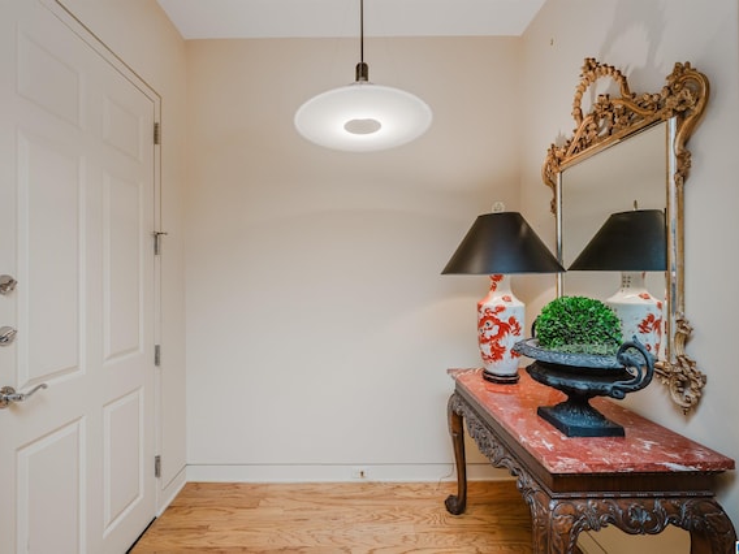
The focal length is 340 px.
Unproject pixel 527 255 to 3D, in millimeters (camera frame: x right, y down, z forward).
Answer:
(671, -92, 1513)

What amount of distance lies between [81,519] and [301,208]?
1814mm

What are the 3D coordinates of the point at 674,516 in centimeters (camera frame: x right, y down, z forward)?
(84, 66, 99)

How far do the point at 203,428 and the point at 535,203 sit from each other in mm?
2515

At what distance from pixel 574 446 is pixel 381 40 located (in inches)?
94.6

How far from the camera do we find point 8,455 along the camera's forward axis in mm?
1027

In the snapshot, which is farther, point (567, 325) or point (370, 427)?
point (370, 427)

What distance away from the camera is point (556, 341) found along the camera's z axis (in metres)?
1.16

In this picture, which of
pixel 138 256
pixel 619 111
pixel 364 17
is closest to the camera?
pixel 619 111

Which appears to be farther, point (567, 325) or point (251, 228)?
point (251, 228)

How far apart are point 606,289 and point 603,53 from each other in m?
1.03

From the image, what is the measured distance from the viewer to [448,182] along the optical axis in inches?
89.2

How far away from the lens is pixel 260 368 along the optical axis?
2.20 metres

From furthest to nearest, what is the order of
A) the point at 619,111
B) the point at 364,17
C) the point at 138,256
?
the point at 364,17, the point at 138,256, the point at 619,111

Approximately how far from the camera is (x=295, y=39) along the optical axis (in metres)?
2.20

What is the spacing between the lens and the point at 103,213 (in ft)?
4.77

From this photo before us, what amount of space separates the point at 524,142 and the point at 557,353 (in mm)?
1618

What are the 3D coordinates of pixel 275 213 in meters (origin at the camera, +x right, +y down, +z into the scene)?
(-0.62, -0.41, 2.20)

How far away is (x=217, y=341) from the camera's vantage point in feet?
7.17

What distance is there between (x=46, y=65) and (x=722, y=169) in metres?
2.23

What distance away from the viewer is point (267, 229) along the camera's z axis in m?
2.20

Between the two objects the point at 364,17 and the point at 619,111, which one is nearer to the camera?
the point at 619,111

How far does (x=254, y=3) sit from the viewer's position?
1918mm
